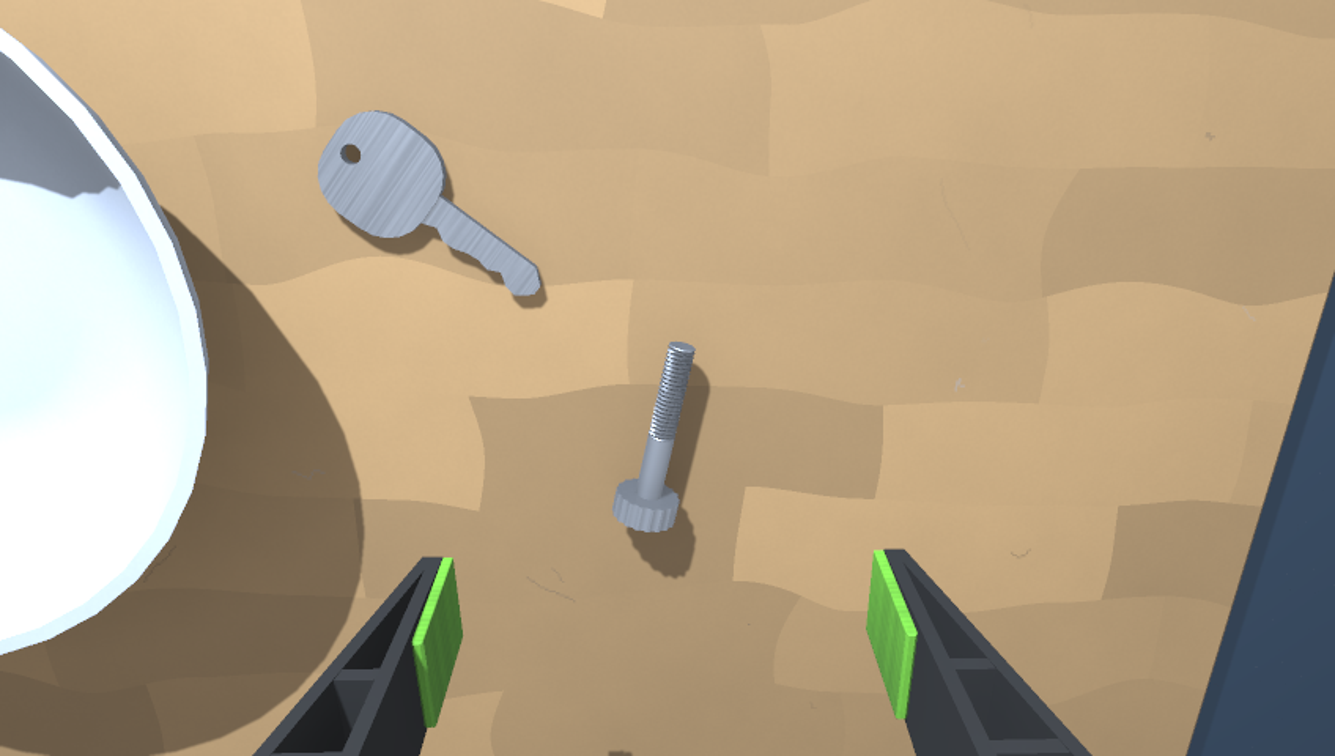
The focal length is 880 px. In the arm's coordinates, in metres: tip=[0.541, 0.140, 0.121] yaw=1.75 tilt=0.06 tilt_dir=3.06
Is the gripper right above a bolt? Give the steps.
Bolt: at (650, 492)
Where the gripper would land: (658, 462)
Offset right in the picture ≈ -0.002 m
Offset up in the picture ≈ -0.007 m
Picture right, in the arm's axes = (cos(yaw), sin(yaw)) = (cos(1.75), sin(1.75)) = (-0.178, 0.984)
Picture up, in the arm's axes = (-sin(yaw), cos(yaw)) = (-0.984, -0.178)
Move = offset right * picture right + offset up * picture up = -0.002 * (-0.178, 0.984) + (-0.007) * (-0.984, -0.178) = (0.007, -0.001) m
New position = tip + move = (0.541, 0.140) + (0.007, -0.001) = (0.548, 0.139) m
Length of the move = sqrt(0.007^2 + (-0.001)^2) = 0.007 m
Lined up (within 0.02 m)? 0.007 < 0.02, so yes
